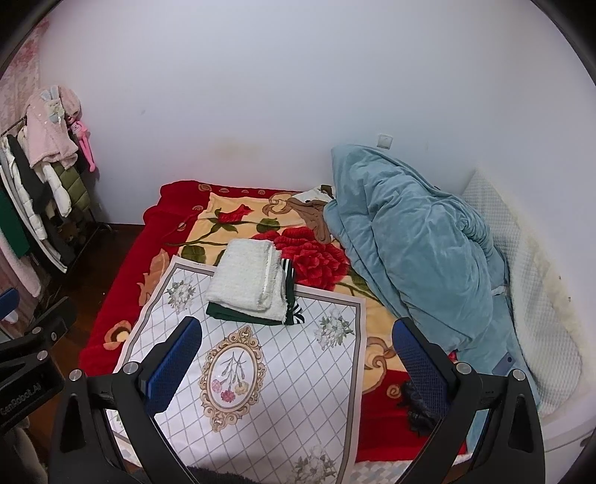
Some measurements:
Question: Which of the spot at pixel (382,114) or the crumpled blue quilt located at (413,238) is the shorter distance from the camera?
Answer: crumpled blue quilt located at (413,238)

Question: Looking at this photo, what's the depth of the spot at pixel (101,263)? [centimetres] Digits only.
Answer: 152.4

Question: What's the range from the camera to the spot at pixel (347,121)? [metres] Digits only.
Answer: 1.161

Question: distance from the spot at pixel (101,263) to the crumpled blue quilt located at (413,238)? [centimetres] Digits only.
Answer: 232.5

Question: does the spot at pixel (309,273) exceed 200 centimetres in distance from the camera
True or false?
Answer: false

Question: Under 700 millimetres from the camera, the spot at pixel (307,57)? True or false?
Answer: false

